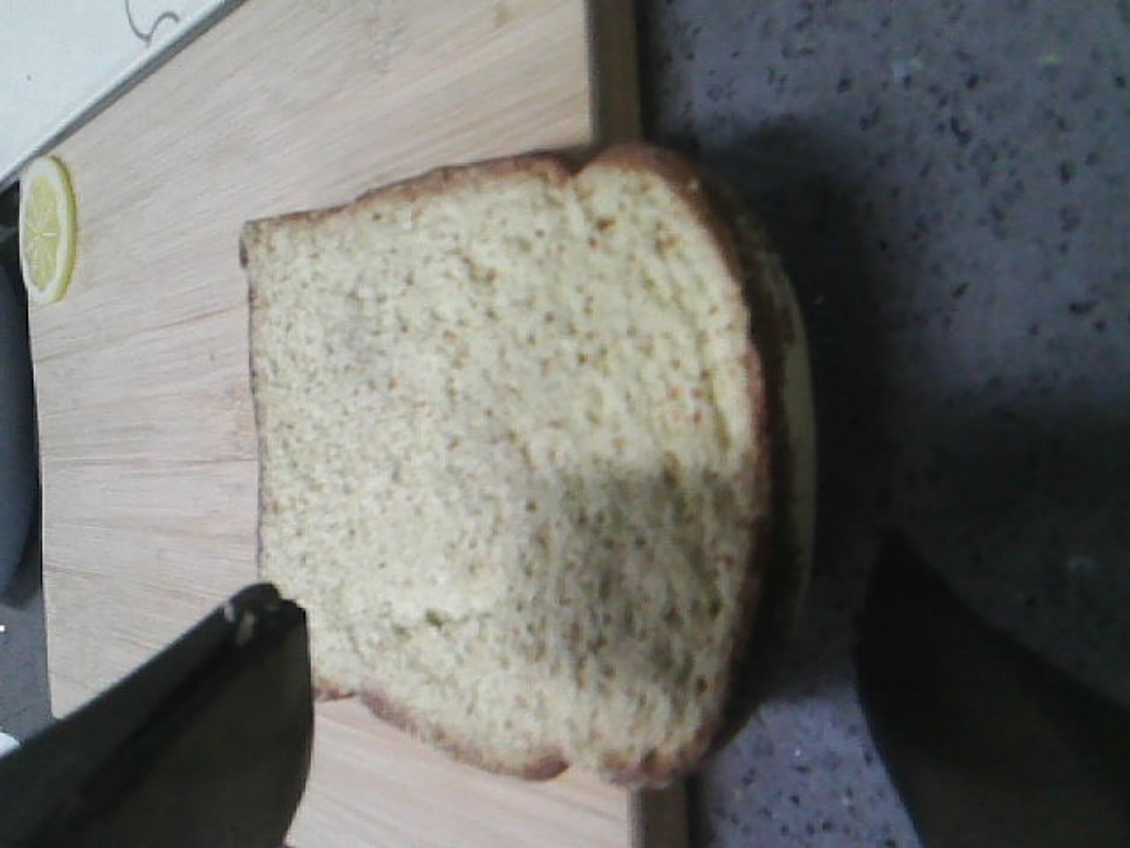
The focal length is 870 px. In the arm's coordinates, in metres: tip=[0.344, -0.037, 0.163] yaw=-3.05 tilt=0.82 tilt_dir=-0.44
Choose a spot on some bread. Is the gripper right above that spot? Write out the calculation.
Bread: pixel (516, 419)
Spot straight below the gripper: (678, 613)
Offset right in the image ≈ -0.034 m
Offset up in the image ≈ 0.030 m
Image right, in the arm's axes = (cos(yaw), sin(yaw)) = (cos(-3.05), sin(-3.05)) = (-0.996, -0.091)
Image up, in the arm's axes = (-sin(yaw), cos(yaw)) = (0.091, -0.996)
Move = offset right · image right + offset up · image up = -0.034 · (-0.996, -0.091) + 0.030 · (0.091, -0.996) = (0.037, -0.027) m
New position = tip + move = (0.344, -0.037) + (0.037, -0.027) = (0.381, -0.064) m
Distance to move = √(0.037² + (-0.027)²) = 0.046 m
Lined up (within 0.02 m)? 0.046 ≥ 0.02, so no
